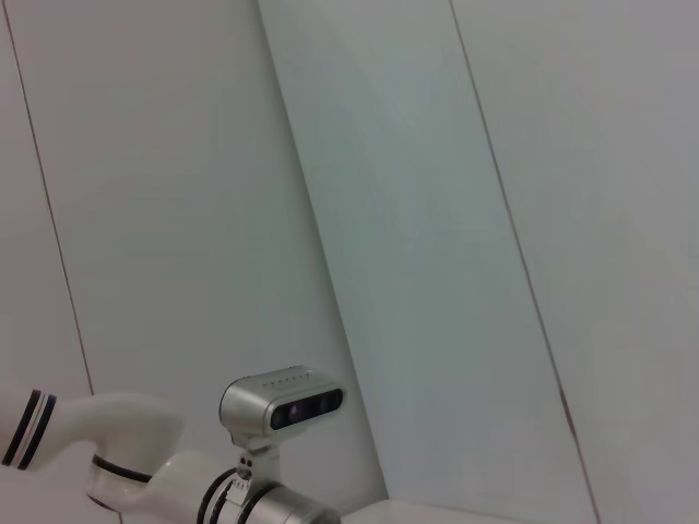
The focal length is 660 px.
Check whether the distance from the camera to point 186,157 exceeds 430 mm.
yes

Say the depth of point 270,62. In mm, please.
Roughly 1010 mm from the viewpoint.

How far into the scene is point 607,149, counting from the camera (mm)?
Maybe 621 mm.

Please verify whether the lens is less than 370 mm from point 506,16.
no

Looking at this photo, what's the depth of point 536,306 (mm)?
Close to 708 mm.

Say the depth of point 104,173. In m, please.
It's roughly 0.878 m from the lens.

